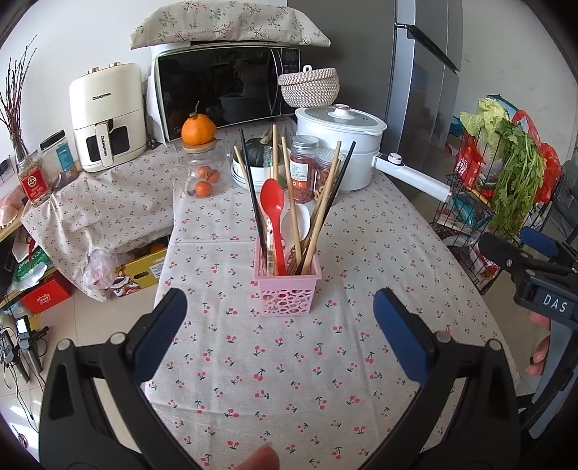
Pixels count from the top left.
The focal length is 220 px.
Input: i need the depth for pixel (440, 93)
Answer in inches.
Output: Around 26.1 inches
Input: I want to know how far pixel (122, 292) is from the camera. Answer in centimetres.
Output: Around 61.0 centimetres
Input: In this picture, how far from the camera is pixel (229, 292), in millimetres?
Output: Around 336 millimetres
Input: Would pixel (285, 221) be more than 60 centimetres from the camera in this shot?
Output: Nope
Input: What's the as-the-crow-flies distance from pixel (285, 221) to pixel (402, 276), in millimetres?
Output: Around 250 millimetres
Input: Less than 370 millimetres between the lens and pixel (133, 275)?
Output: Nope
